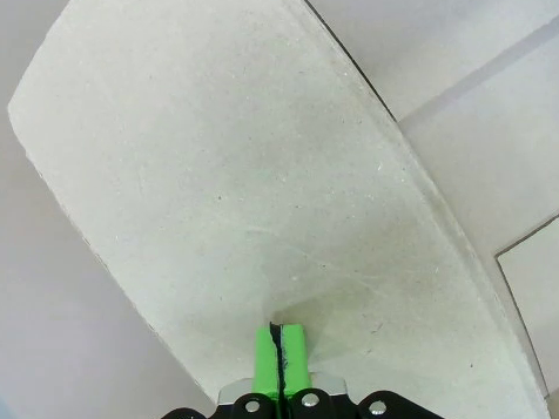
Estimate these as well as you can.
From the camera's viewpoint, is pixel (211, 149) closer in than pixel (532, 306)? Format: JSON -> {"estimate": true}
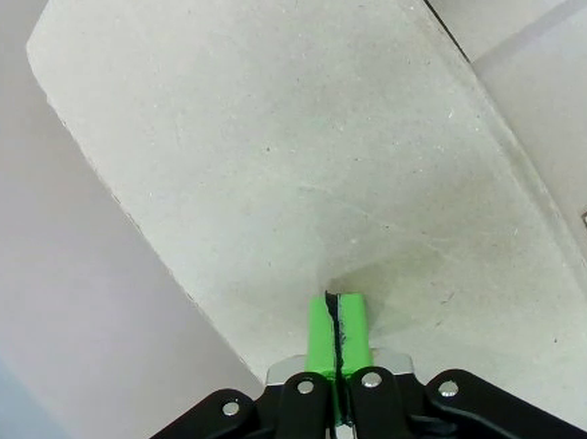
From the camera's viewpoint, is pixel (536, 107) closer in than pixel (30, 250)? Format: JSON -> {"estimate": true}
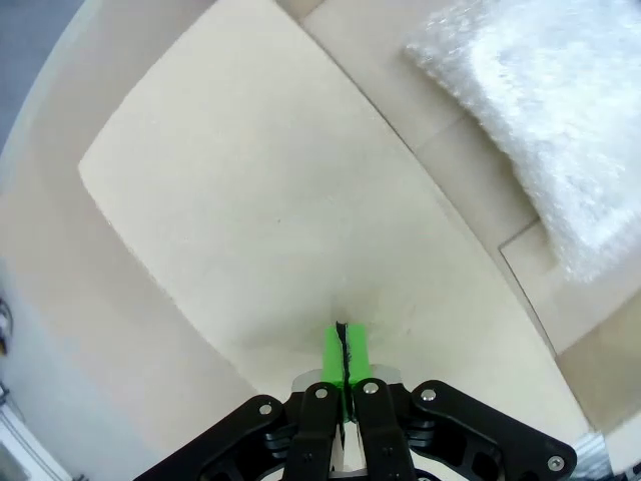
From the camera's viewpoint, is pixel (622, 179) closer in than pixel (44, 77)? Format: JSON -> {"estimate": true}
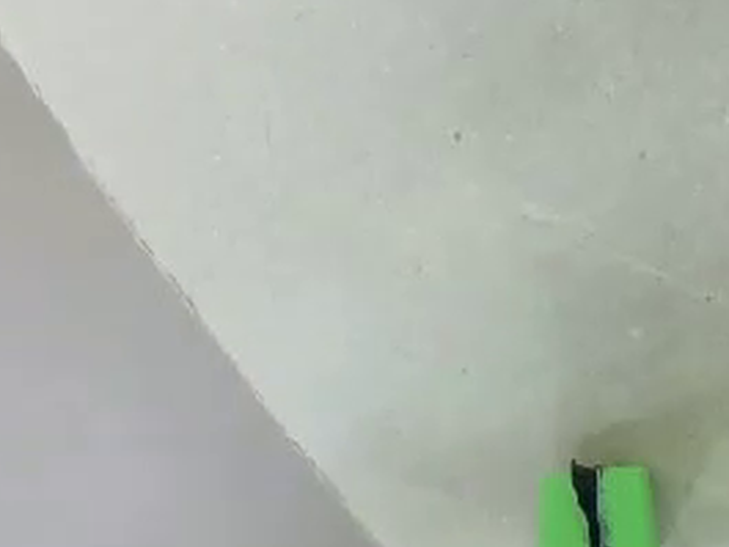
From the camera's viewpoint, is pixel (466, 314) closer in than pixel (174, 460)? Format: JSON -> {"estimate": true}
